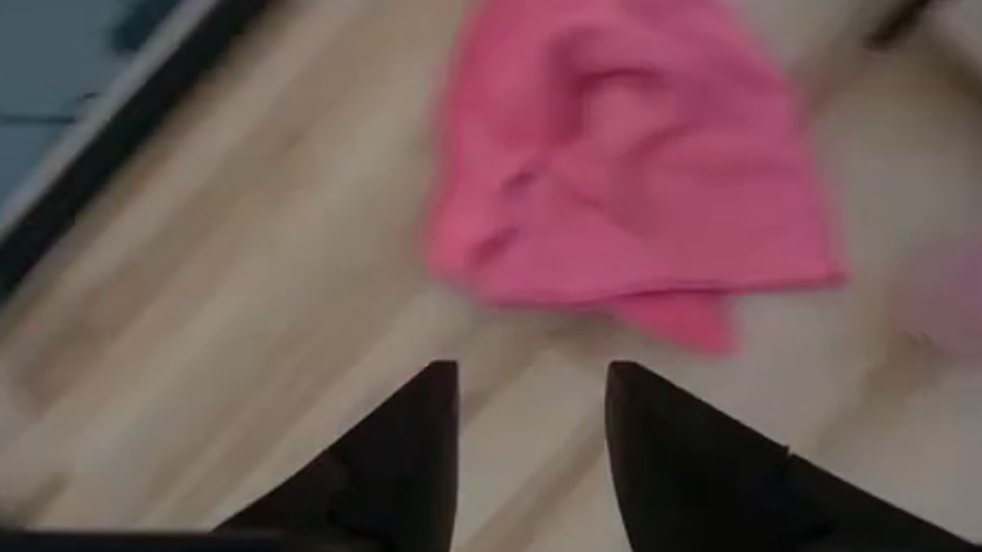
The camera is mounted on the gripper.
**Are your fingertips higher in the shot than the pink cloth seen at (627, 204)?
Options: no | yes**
no

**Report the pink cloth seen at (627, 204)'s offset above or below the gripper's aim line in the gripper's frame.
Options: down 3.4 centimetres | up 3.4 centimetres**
down 3.4 centimetres

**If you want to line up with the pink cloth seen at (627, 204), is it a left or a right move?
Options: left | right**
right

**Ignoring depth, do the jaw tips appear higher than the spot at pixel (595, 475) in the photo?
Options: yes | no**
yes

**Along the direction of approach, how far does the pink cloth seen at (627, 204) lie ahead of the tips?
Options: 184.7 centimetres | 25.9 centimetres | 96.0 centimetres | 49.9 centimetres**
25.9 centimetres

